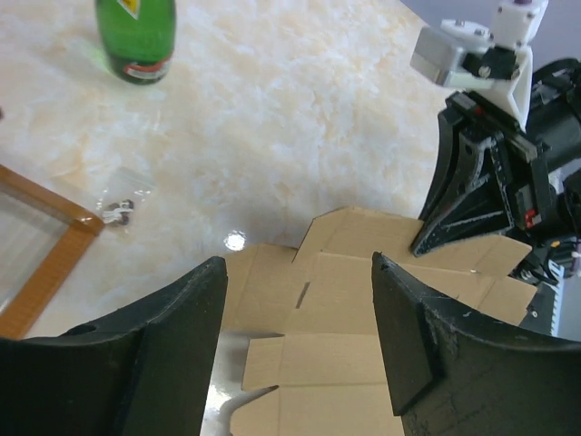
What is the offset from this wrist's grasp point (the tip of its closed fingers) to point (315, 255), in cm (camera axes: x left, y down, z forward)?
(-1.5, 1.0, 13.5)

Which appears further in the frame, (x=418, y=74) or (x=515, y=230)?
(x=418, y=74)

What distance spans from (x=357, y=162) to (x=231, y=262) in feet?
0.82

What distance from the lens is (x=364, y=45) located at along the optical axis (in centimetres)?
52.1

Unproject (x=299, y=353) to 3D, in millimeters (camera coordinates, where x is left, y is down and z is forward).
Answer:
(-4, 128, 335)

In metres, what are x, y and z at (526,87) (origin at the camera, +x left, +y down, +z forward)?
(-0.132, -0.075, 0.200)

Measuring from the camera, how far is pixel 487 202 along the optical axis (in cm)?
27.2

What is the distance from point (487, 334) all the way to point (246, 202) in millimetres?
324

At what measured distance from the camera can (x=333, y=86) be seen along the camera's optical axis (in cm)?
47.3

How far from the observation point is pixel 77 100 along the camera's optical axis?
342 mm

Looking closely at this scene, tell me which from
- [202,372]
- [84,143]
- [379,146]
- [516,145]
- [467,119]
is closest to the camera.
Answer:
[202,372]

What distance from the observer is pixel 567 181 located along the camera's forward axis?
43.9 cm

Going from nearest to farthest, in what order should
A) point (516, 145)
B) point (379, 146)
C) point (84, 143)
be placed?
point (516, 145)
point (84, 143)
point (379, 146)

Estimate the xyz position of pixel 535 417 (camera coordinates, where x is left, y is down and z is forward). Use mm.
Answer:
(-35, 29, 50)

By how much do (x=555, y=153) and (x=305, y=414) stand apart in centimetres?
29.7

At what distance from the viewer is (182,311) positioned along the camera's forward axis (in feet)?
0.31

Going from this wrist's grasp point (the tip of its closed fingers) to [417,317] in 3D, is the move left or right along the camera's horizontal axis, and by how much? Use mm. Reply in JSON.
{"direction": "right", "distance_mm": 30}

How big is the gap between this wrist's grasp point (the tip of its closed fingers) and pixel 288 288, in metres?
0.15

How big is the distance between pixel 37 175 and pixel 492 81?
0.36 meters

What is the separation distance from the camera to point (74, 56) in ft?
1.16

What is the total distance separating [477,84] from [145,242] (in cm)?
29.0

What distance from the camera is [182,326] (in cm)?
9.4

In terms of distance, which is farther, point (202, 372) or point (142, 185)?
point (142, 185)

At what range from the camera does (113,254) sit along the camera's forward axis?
314mm

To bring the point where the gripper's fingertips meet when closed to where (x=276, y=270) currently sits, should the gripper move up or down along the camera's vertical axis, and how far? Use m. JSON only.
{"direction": "down", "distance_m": 0.021}

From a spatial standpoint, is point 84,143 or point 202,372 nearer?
point 202,372

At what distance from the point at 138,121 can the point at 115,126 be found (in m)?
0.02
